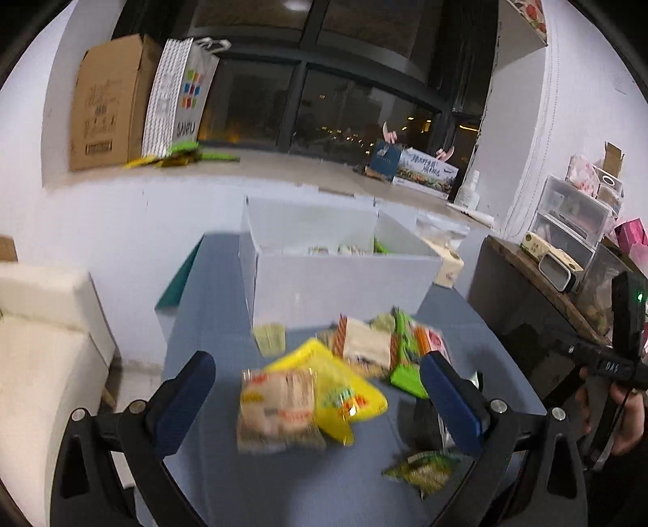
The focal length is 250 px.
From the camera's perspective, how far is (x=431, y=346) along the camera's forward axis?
30.7 cm

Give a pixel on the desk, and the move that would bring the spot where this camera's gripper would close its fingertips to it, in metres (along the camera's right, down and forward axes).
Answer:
(211,324), offset (-0.142, 0.023, 0.172)

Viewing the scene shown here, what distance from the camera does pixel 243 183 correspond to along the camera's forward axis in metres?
0.472

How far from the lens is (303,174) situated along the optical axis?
618 millimetres

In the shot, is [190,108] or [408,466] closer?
[408,466]

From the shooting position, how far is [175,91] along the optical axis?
470mm

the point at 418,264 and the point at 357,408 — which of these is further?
the point at 418,264

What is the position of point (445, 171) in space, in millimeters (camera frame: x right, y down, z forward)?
(517, -448, 856)

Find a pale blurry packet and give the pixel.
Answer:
[280, 405]

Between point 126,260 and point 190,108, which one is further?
point 190,108

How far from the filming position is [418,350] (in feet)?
1.007

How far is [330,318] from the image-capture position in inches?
13.42

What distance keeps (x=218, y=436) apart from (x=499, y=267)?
3.461ft

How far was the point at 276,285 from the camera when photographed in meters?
0.277

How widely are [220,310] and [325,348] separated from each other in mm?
153

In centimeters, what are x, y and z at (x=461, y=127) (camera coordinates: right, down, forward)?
(67.7, -72.8, 87.9)

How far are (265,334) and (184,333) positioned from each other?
0.358 ft

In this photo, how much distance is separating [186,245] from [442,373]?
1.873ft

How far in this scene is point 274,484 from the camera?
16.3 cm

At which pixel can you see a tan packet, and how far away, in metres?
(365, 345), 0.287 metres
